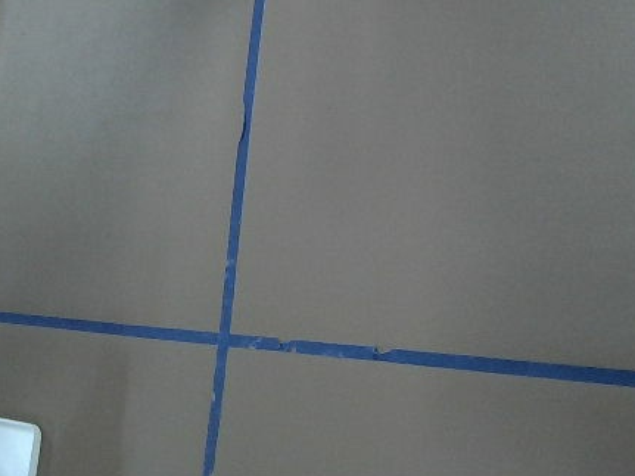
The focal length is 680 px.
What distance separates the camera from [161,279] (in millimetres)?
575

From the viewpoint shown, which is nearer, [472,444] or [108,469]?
[472,444]

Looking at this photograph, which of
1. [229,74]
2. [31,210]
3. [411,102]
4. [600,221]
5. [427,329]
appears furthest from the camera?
[31,210]

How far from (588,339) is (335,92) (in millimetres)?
263

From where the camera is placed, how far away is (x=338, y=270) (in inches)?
20.01

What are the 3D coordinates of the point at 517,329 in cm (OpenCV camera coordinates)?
(13.2, 6.0, 44.6)

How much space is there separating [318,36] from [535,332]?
0.288m

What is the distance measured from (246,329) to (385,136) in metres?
0.183

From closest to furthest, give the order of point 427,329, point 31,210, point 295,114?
point 427,329
point 295,114
point 31,210

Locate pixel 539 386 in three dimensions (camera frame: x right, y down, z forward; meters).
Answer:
(0.143, 0.096, 0.434)

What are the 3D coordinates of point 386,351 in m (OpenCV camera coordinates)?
(0.049, 0.080, 0.481)

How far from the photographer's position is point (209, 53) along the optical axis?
597mm

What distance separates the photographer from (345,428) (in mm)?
483

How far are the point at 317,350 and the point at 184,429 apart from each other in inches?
5.12

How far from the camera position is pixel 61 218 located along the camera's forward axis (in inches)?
25.01

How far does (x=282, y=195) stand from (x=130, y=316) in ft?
0.558

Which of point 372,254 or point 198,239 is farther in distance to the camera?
point 198,239

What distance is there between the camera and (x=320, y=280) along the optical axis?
51.3 centimetres

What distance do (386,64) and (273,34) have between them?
0.358ft

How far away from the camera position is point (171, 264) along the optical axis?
573mm

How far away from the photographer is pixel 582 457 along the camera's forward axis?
16.38 inches

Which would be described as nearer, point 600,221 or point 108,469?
point 600,221

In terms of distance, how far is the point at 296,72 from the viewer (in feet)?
1.824
